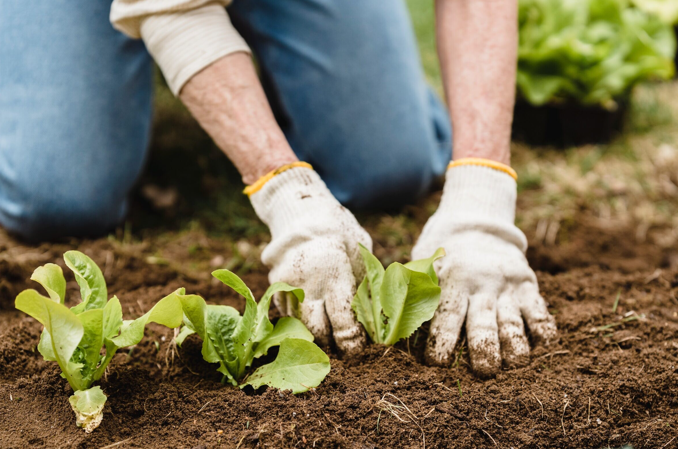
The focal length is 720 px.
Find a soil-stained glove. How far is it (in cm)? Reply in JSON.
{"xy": [481, 270], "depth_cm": 70.4}
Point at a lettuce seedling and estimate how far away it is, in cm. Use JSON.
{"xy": [87, 330], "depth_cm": 60.1}
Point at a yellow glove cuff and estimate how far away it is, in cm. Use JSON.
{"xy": [271, 176], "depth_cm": 75.1}
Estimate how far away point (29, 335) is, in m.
0.702
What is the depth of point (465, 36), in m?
0.844
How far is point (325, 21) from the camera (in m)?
1.047
